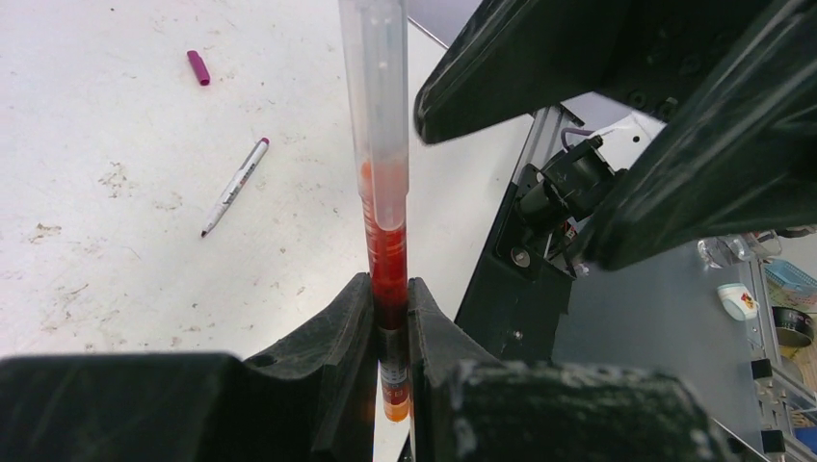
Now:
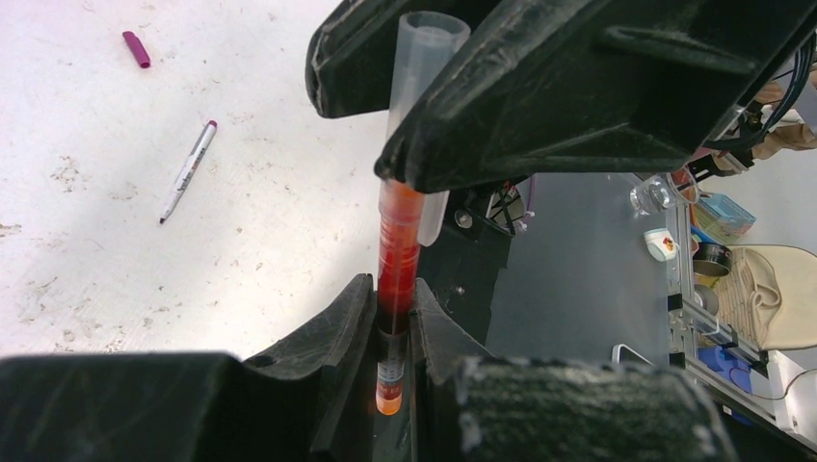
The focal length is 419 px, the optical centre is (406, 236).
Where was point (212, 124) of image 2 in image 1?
[264, 141]
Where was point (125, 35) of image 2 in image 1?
[189, 54]
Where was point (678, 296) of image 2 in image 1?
[765, 362]
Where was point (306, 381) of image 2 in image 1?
on the gripper
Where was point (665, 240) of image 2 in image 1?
[743, 296]
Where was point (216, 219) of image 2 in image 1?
[259, 237]
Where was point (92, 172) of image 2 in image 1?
[139, 180]
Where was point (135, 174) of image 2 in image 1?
[182, 185]
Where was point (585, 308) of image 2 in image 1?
[657, 367]
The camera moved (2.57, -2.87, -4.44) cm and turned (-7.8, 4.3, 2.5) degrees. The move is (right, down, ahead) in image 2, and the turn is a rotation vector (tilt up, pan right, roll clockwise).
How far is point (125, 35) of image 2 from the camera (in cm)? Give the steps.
Same point in image 1: (189, 54)
Lens distortion: small
Corrected for the turn = (189, 54) rotated by (7.8, -4.3, -2.5) degrees = (119, -17)
Shift in y = -17 - 35 = -52 px
Pixels from centre = -17 - 236 = -253 px
Depth = (focal length * move down - pixels from centre * move ahead) / shift = (419 * (-2.87) - (-253) * (-4.44)) / (-52) = (-1202.53 - 1123.32) / (-52) = -2325.85 / (-52) = 44.7 cm
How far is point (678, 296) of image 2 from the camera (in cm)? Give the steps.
Same point in image 1: (765, 362)
Lens distortion: small
Corrected for the turn = (765, 362) rotated by (7.8, -4.3, -2.5) degrees = (709, 283)
Shift in x = 709 - 678 = 31 px
Pixels from centre = 709 - 406 = 303 px
Depth = (focal length * move right - pixels from centre * move ahead) / shift = (419 * 2.57 - 303 * (-4.44)) / 31 = (1076.83 - (-1345.32)) / 31 = 2422.15 / 31 = 78.1 cm
